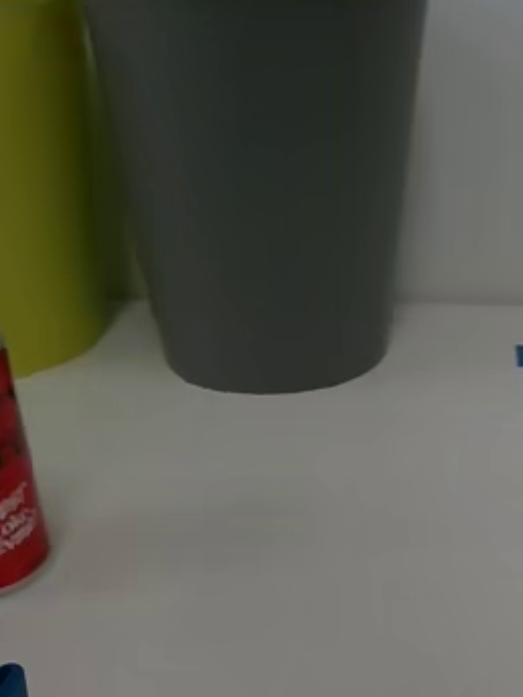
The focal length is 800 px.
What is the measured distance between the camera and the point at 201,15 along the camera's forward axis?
0.402 meters

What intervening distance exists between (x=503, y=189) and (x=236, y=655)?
437mm

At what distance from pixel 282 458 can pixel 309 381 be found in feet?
0.282

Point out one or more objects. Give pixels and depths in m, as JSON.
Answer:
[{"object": "gray bin", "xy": [262, 175], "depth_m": 0.437}]

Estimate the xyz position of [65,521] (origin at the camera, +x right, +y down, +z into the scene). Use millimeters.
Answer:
(-92, 82, 375)

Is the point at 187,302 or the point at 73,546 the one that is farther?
the point at 187,302

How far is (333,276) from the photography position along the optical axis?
471 mm

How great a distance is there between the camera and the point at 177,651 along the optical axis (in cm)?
28.8

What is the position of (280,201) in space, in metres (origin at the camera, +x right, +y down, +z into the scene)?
(0.011, -0.078, 0.444)

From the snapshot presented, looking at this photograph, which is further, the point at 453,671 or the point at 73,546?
the point at 73,546

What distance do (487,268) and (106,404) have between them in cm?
31.7

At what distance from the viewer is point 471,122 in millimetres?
588

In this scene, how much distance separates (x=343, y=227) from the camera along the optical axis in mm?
461

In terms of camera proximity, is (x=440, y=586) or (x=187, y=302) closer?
(x=440, y=586)

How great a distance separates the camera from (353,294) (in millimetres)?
483

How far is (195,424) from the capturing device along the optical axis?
1.518 ft

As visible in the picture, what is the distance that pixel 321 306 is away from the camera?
0.476 m

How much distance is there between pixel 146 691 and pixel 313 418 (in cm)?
21.8
